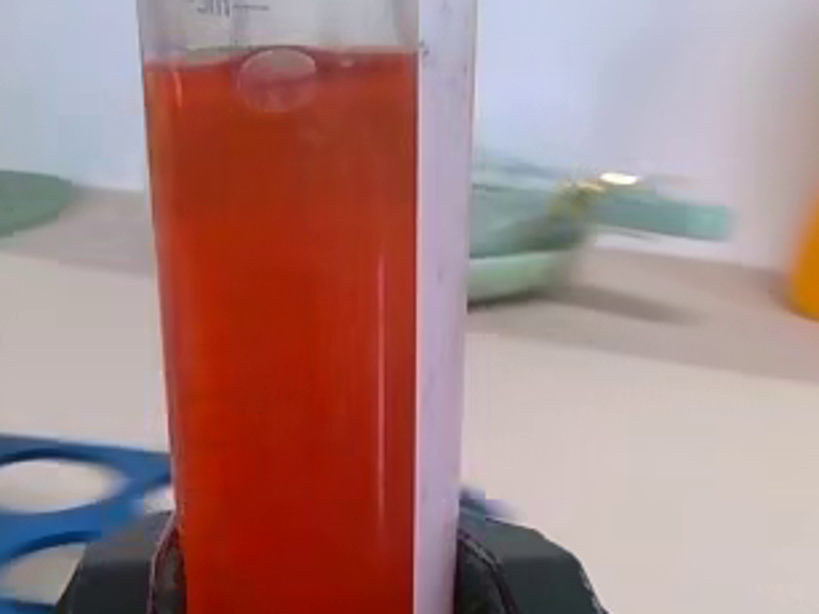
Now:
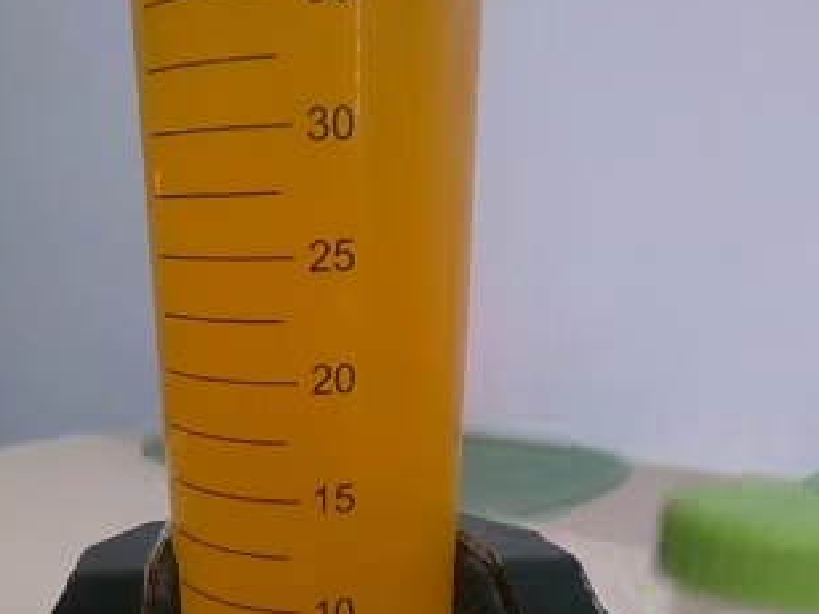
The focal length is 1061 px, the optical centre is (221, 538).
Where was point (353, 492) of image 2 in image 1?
moved
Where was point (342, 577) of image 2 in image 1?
moved
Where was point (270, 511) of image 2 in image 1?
moved
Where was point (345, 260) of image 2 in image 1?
moved
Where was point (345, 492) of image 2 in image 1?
moved
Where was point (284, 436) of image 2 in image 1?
moved
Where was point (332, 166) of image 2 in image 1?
moved
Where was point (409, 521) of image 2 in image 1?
moved
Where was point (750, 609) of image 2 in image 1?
out of view
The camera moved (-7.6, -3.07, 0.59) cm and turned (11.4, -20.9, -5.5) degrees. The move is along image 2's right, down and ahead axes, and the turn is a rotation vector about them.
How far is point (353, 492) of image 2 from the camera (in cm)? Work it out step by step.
In image 1: it moved, so can't triangulate
Depth by eye ≈ 8.8 cm
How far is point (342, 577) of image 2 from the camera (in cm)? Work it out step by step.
In image 1: it moved, so can't triangulate
Depth by eye ≈ 9.0 cm
